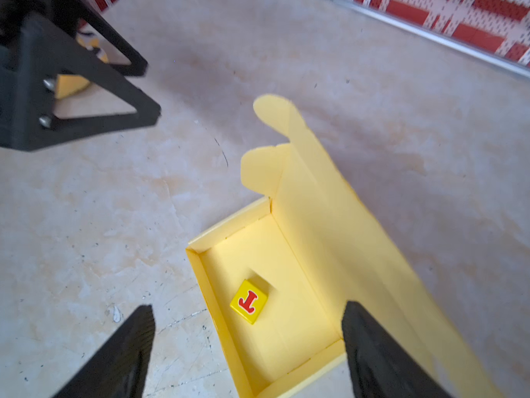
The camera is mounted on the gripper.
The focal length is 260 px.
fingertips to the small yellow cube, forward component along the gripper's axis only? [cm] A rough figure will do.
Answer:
I'd say 12cm.
